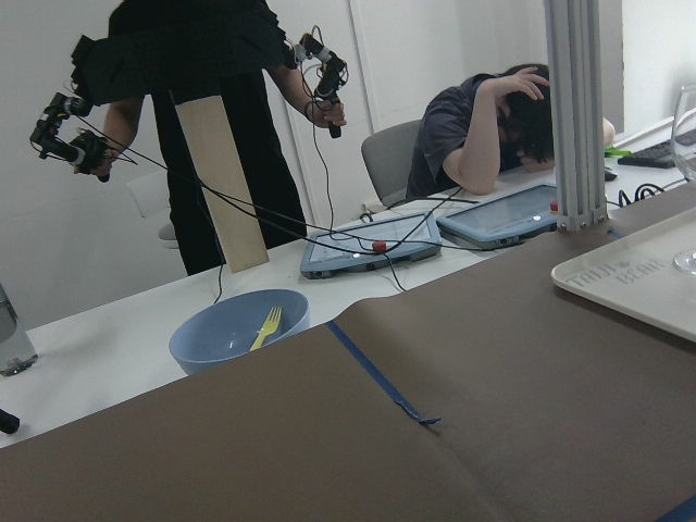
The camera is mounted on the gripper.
Give me the range from the camera to point x=174, y=220. A rough figure will do.

~132 cm

What's the z-distance of point x=97, y=160 from the camera? A rough figure will do.

~119 cm

Where along the depth axis is point x=41, y=455, counting from the camera? A rough figure will do.

~50 cm

what is distance of point x=396, y=223 to the camera
A rough figure will do.

~115 cm

Q: distance between point x=399, y=325 and point x=396, y=223? A rough figure will do.

~60 cm

Give me the depth of point x=399, y=325. A rough figure will do.

~58 cm

Which would the camera see as farther away: point x=438, y=169 or point x=539, y=188?

point x=438, y=169

